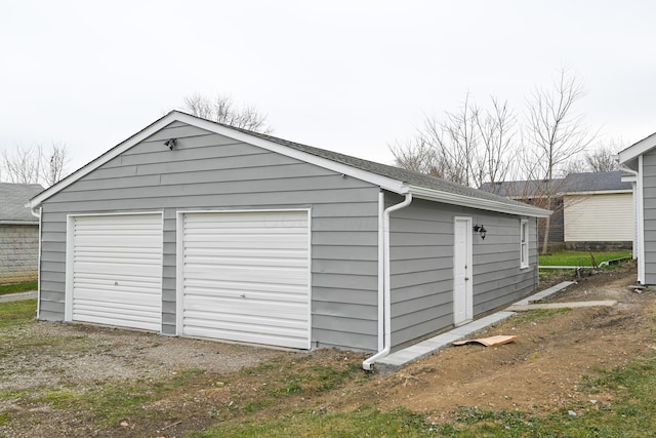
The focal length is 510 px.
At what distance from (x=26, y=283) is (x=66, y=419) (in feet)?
44.9

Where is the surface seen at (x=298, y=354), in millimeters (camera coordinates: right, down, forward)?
(-398, 1843, 6977)

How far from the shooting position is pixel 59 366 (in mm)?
6660

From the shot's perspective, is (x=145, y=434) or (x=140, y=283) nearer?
(x=145, y=434)

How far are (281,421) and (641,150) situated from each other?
8.84 metres

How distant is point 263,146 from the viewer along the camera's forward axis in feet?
25.1

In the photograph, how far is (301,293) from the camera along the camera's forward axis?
24.0 ft

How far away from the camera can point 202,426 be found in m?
4.57

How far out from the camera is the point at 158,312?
8.84 meters

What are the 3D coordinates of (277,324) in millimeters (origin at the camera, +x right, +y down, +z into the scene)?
(-747, 1553, 7535)

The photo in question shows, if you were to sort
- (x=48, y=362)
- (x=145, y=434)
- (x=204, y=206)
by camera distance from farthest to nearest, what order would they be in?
(x=204, y=206)
(x=48, y=362)
(x=145, y=434)

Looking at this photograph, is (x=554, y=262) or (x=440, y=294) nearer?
(x=440, y=294)

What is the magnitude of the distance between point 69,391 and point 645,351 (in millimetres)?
6351

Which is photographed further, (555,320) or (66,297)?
(66,297)

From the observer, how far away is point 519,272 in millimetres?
12109

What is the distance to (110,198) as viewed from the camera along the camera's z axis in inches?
372

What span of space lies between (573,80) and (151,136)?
70.9ft

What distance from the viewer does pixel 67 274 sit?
9.99 metres

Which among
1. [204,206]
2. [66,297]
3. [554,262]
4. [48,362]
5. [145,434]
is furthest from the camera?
[554,262]

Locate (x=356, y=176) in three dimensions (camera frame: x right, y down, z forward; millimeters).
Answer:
(371, -553, 6742)

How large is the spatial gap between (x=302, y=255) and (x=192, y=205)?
2.31 meters

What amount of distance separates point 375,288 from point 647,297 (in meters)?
5.80

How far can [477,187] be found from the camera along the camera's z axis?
1054 inches
